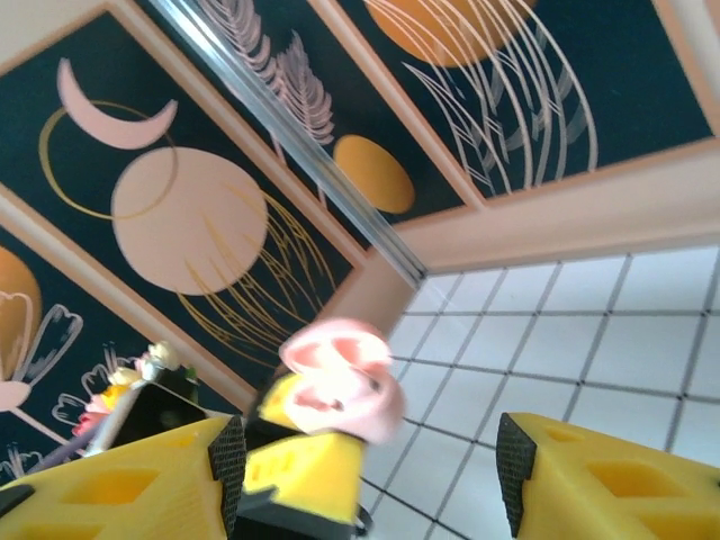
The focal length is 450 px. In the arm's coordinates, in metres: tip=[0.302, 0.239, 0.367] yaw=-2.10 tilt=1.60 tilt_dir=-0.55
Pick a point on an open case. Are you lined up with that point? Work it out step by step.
Open case: pixel (338, 388)
Going straight down, the gripper lands: below the image
Error right in the image: about -0.033 m
Error up in the image: about 0.065 m
Image right, in the arm's axes = (cos(yaw), sin(yaw)) = (cos(-2.10), sin(-2.10)) = (-0.505, -0.863)
Image up, in the arm's axes = (-sin(yaw), cos(yaw)) = (0.863, -0.505)
Move = error right * image right + error up * image up = -0.033 * (-0.505, -0.863) + 0.065 * (0.863, -0.505) = (0.073, -0.004) m
New position = tip + move = (0.302, 0.239) + (0.073, -0.004) = (0.375, 0.235) m
Length of the move = sqrt(0.073^2 + (-0.004)^2) = 0.073 m
Lined up (within 0.02 m)? 0.073 >= 0.02, so no
